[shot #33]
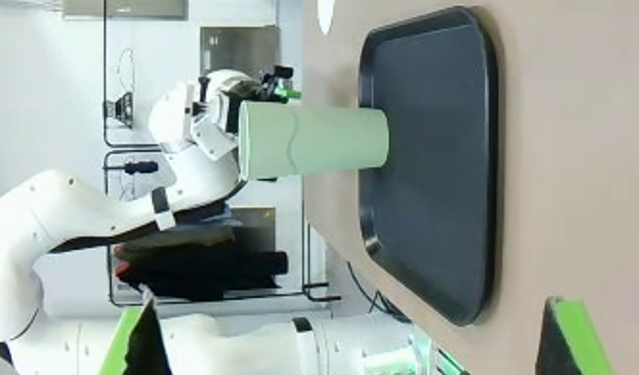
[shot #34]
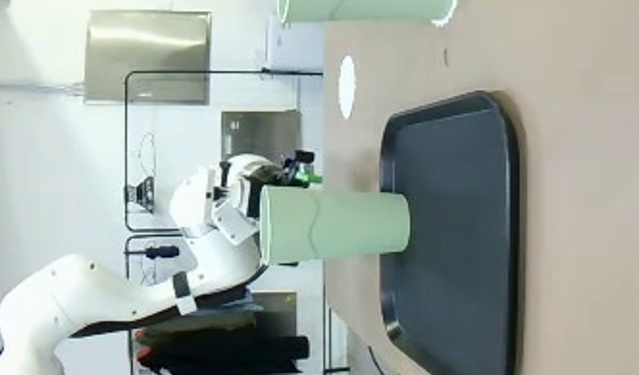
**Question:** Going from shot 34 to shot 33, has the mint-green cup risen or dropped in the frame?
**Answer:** risen

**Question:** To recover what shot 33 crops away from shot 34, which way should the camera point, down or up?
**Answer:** up

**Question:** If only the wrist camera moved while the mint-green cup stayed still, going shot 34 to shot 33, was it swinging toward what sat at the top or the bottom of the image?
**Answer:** the bottom

